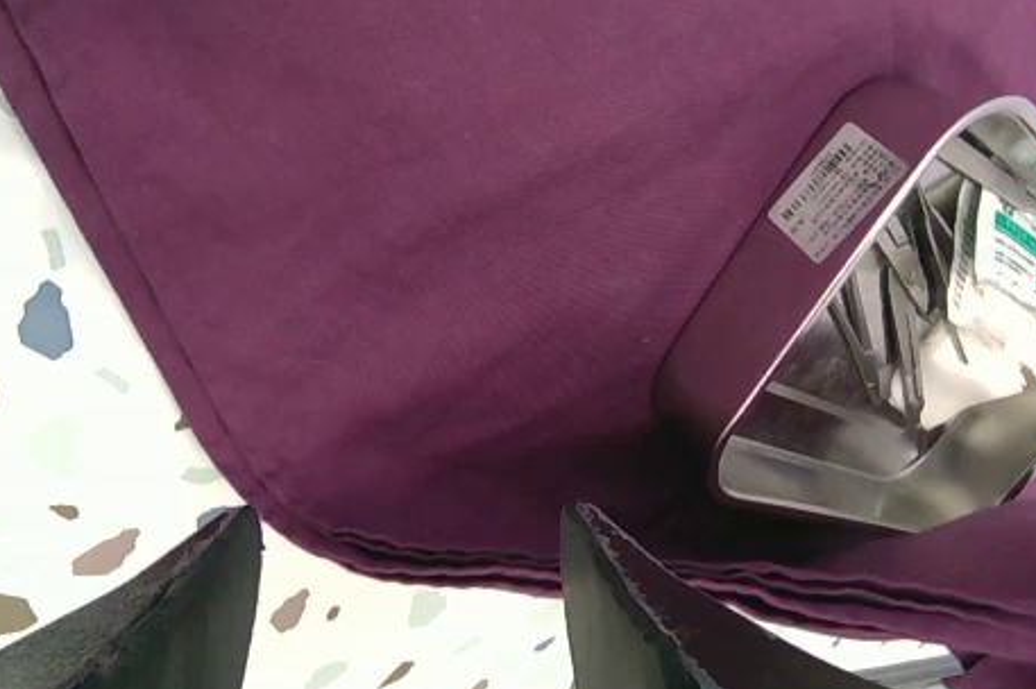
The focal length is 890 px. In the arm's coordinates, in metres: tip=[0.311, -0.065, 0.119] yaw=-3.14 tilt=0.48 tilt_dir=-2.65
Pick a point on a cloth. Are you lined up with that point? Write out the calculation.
Cloth: pixel (409, 109)
Spot straight below the gripper: (251, 244)
Error right in the picture ≈ 0.044 m
Error up in the picture ≈ 0.029 m
Picture right, in the arm's axes = (cos(yaw), sin(yaw)) = (cos(-3.14), sin(-3.14)) = (-1.000, -0.002)
Picture up, in the arm's axes = (-sin(yaw), cos(yaw)) = (0.002, -1.000)
Move = error right * picture right + error up * picture up = 0.044 * (-1.000, -0.002) + 0.029 * (0.002, -1.000) = (-0.044, -0.029) m
Goal = tip + move = (0.311, -0.065) + (-0.044, -0.029) = (0.267, -0.094) m
Distance to move = sqrt((-0.044)^2 + (-0.029)^2) = 0.053 m
Lined up (within 0.02 m)? 0.053 >= 0.02, so no
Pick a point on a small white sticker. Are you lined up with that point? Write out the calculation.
Small white sticker: pixel (851, 173)
Spot straight below the gripper: (251, 244)
Error right in the picture ≈ 0.186 m
Error up in the picture ≈ -0.004 m
Picture right, in the arm's axes = (cos(yaw), sin(yaw)) = (cos(-3.14), sin(-3.14)) = (-1.000, -0.002)
Picture up, in the arm's axes = (-sin(yaw), cos(yaw)) = (0.002, -1.000)
Move = error right * picture right + error up * picture up = 0.186 * (-1.000, -0.002) + (-0.004) * (0.002, -1.000) = (-0.186, 0.004) m
Goal = tip + move = (0.311, -0.065) + (-0.186, 0.004) = (0.125, -0.061) m
Distance to move = sqrt((-0.186)^2 + 0.004^2) = 0.186 m
Lined up (within 0.02 m)? 0.186 >= 0.02, so no
